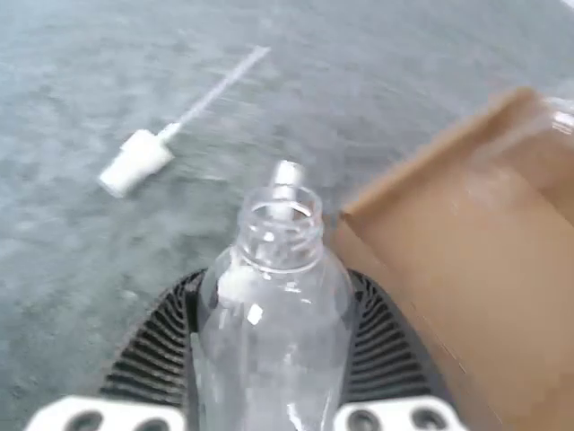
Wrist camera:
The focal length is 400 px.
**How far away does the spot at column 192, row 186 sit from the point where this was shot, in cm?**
about 26.0 cm

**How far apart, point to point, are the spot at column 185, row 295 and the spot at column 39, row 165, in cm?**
about 20.1 cm

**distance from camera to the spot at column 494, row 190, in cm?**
about 28.2 cm

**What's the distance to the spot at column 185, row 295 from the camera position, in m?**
about 0.112 m

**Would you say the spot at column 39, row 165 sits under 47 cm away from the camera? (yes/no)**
yes

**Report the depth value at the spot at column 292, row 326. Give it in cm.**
about 11.2 cm

